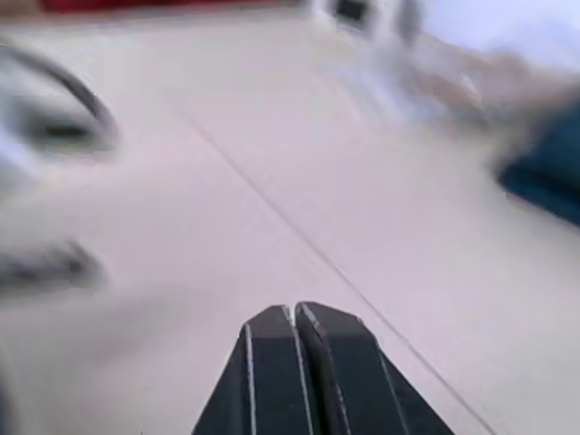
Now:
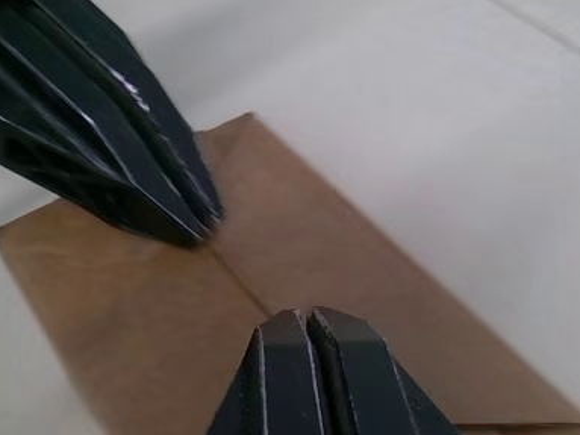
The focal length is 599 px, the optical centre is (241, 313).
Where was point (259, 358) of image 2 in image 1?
on the gripper
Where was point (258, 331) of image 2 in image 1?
on the gripper
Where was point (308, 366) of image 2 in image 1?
on the gripper
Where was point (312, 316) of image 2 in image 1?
on the gripper
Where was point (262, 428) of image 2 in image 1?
on the gripper
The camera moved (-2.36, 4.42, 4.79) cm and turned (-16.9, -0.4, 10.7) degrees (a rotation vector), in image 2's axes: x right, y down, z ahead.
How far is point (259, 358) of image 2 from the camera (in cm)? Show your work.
Same point in image 1: it moves with the camera, so can't triangulate
Estimated depth ≈ 7.5 cm
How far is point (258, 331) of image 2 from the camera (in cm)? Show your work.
Same point in image 1: it moves with the camera, so can't triangulate
Estimated depth ≈ 8.6 cm
